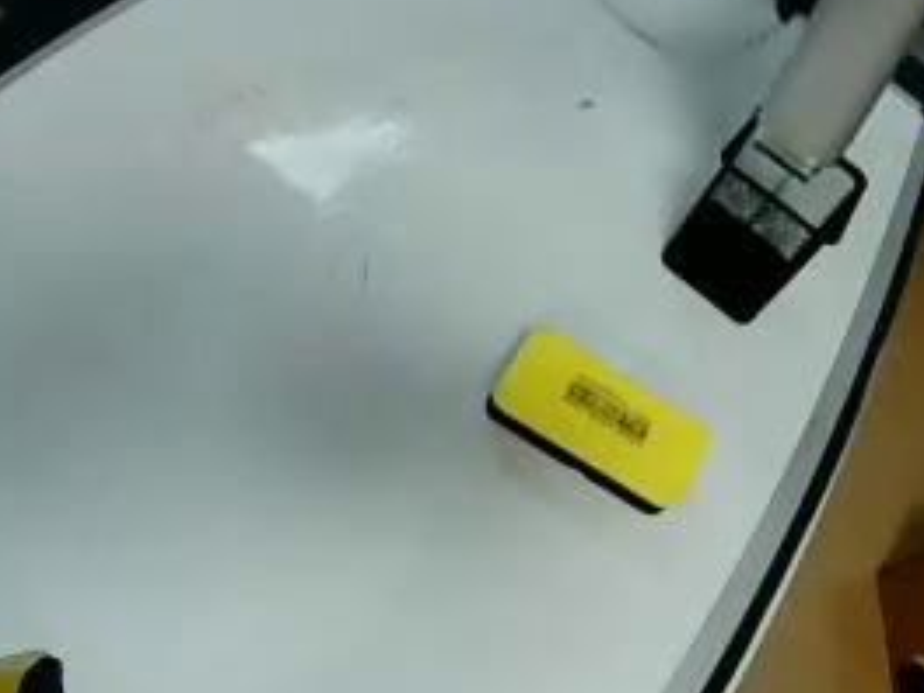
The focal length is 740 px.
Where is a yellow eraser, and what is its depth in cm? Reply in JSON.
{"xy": [558, 397], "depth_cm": 36.4}
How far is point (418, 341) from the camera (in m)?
0.392
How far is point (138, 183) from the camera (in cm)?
40.5
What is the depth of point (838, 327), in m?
0.458
